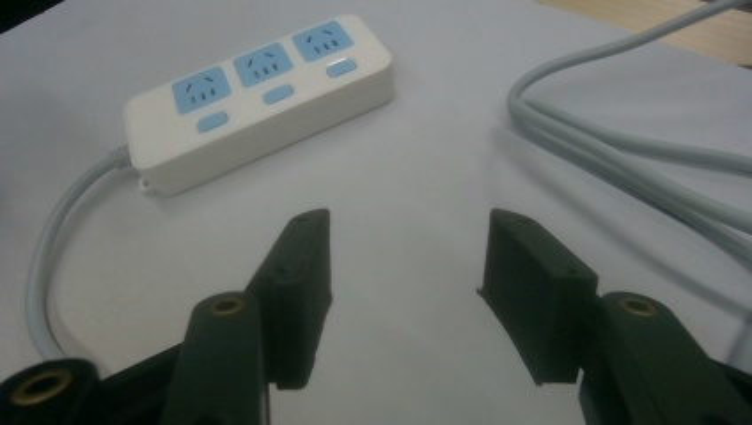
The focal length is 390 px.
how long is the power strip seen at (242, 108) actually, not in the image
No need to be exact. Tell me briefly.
Maybe 164 mm.

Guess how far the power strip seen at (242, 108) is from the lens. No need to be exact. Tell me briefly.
Somewhere near 230 mm.

